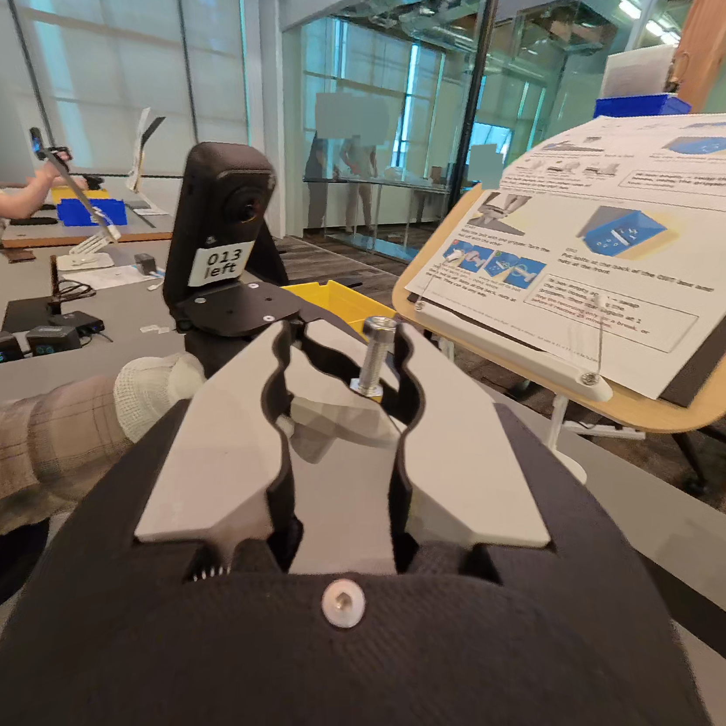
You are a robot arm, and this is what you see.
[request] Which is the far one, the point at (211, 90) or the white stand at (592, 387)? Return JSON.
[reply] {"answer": "point at (211, 90)"}
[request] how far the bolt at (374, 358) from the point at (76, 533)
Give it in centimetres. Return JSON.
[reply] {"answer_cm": 12.6}
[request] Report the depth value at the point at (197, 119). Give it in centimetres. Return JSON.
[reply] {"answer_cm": 437.2}
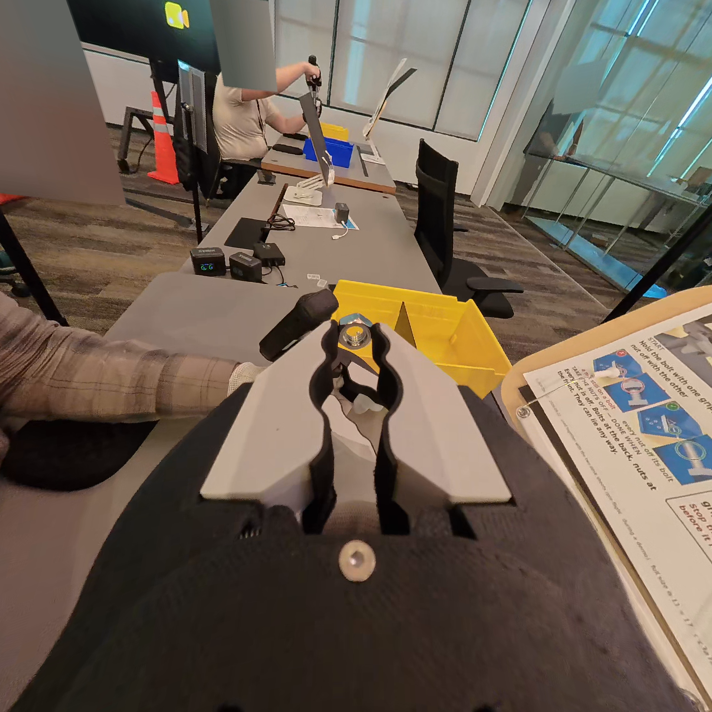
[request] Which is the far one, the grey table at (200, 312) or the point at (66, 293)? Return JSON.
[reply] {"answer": "point at (66, 293)"}
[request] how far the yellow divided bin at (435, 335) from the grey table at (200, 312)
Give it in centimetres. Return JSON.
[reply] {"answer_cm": 49.2}
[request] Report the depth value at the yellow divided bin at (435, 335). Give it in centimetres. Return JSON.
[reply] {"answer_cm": 66.4}
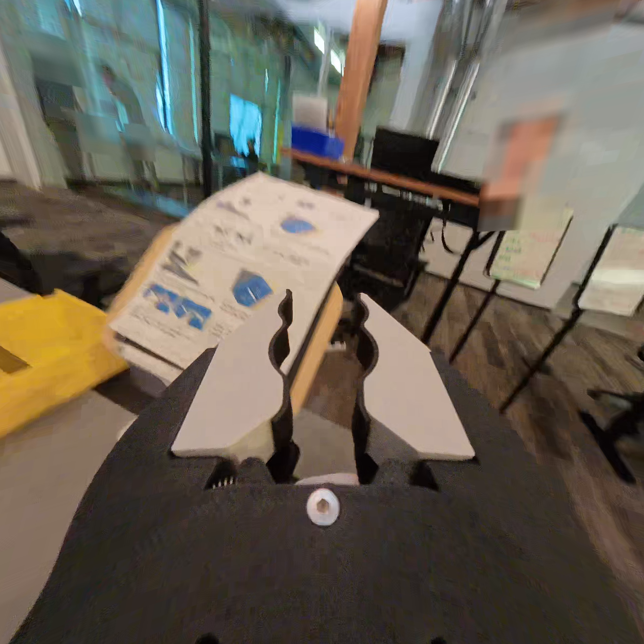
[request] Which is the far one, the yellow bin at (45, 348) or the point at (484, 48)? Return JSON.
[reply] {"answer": "point at (484, 48)"}
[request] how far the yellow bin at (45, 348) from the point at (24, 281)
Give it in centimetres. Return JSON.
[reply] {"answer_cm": 77.9}
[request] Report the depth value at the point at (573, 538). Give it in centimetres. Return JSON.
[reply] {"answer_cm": 4.9}
